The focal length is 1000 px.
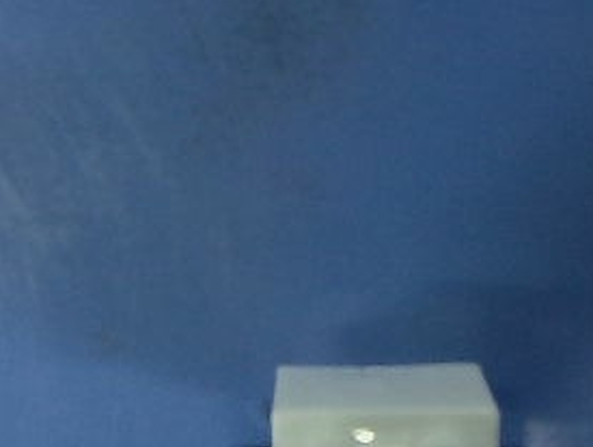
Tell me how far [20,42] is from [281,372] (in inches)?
2.74

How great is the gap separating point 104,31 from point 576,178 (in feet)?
0.262

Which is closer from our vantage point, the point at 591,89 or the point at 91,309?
the point at 591,89

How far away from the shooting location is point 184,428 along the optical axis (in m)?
0.178

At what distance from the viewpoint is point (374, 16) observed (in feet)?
0.511

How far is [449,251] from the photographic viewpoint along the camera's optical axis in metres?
0.163

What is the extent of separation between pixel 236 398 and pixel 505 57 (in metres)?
0.074

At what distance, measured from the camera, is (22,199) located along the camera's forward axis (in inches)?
6.77

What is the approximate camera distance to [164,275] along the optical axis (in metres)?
0.172

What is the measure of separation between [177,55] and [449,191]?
49 mm

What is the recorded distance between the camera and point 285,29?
0.158 meters

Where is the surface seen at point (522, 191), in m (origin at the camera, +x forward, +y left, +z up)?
(0.159, -0.036, 0.005)

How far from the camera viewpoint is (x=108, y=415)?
180 mm

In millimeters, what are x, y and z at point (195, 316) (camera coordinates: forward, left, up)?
(173, 17, -16)

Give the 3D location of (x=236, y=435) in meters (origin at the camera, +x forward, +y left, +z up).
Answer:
(0.177, 0.010, -0.036)

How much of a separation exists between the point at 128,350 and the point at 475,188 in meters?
0.066

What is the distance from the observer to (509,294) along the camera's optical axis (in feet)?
0.538

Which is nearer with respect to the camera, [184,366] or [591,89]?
[591,89]

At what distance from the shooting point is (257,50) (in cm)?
16.0
